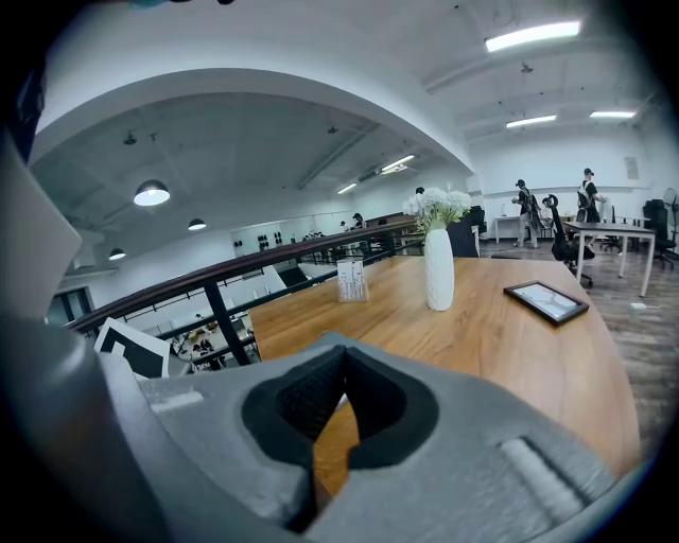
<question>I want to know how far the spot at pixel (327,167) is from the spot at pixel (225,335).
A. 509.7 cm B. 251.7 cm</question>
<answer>A.</answer>
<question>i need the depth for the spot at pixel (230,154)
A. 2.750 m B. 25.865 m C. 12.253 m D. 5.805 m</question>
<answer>A.</answer>
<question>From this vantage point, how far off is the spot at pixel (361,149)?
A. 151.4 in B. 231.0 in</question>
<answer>A.</answer>
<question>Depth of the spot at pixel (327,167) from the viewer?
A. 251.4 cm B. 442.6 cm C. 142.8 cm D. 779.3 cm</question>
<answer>B.</answer>
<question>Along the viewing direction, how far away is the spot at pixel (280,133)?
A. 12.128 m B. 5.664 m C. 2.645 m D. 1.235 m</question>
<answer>C.</answer>
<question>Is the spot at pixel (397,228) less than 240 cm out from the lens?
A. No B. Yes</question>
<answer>B.</answer>
